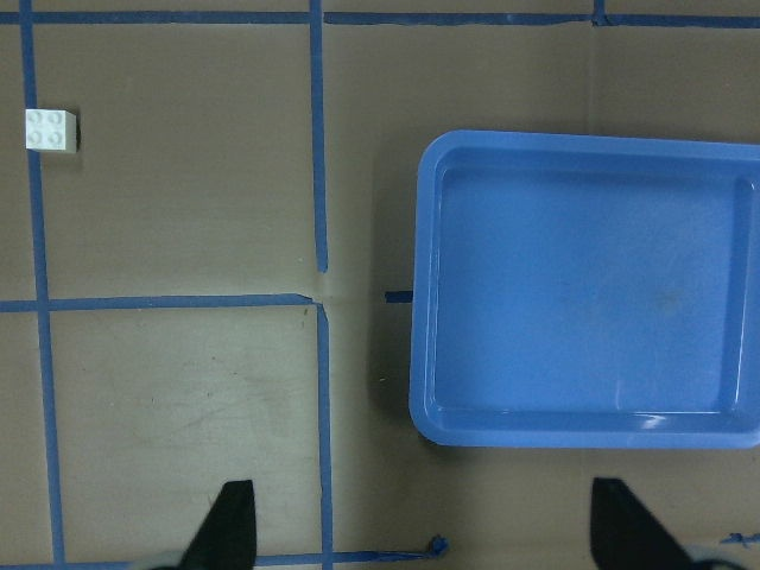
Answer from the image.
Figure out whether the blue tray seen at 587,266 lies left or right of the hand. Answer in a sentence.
The side of the gripper that the blue tray seen at 587,266 is on is the right.
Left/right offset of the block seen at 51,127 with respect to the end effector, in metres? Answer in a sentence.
The sideways correction needed to align the end effector with the block seen at 51,127 is 0.286 m left.
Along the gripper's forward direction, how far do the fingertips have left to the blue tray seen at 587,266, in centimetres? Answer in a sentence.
The gripper's remaining advance to be level with the blue tray seen at 587,266 is 34.4 cm.
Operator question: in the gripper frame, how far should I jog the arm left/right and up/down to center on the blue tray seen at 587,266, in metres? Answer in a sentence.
Aligning the claw with the blue tray seen at 587,266 in the tool frame takes 0.169 m right and 0.038 m up.
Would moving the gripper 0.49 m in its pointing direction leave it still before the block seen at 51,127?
no
